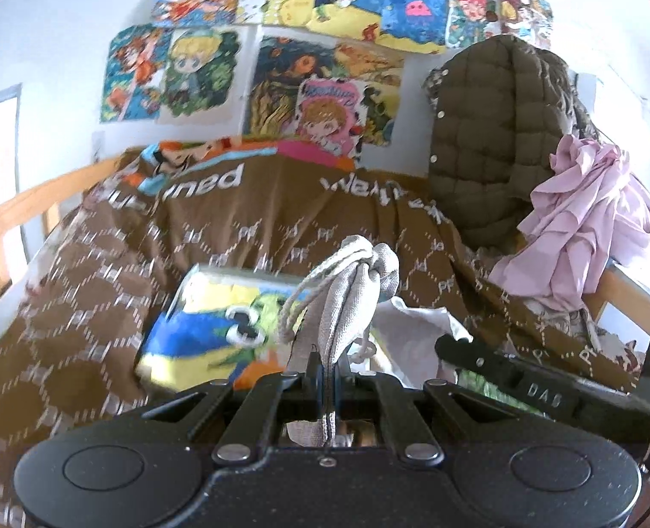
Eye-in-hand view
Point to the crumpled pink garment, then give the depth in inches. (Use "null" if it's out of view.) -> (581, 228), 19 inches
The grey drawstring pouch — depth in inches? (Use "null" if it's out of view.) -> 6
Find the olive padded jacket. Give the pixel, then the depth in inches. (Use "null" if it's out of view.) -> (496, 130), 28 inches
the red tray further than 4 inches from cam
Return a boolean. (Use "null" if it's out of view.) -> null
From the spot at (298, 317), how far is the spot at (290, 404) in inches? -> 3
